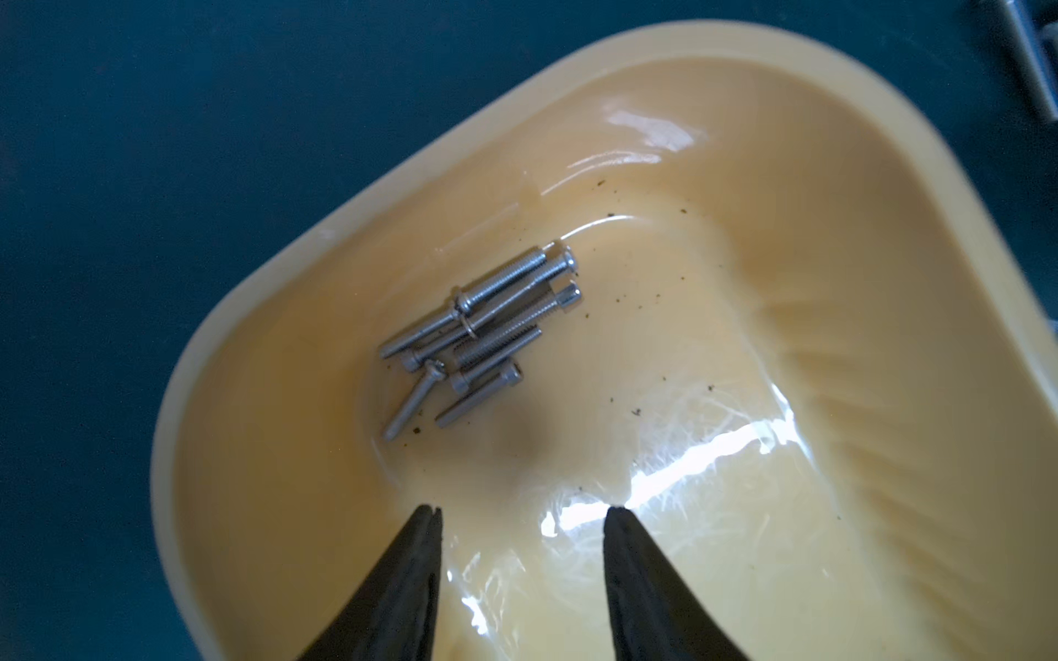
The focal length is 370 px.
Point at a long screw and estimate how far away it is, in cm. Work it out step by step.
Position in the image: (471, 352)
Edge pixels: (456, 361), (578, 287)
Apparent size = sqrt((578 - 456)**2 + (361 - 287)**2) = 143 px
Actual size ~ 4.8 cm
Distance from the camera = focal length * actual size / apparent size = 370 * 4.8 / 143 = 12.4 cm
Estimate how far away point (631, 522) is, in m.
0.085
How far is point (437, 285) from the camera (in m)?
0.127
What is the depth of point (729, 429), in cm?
12.2
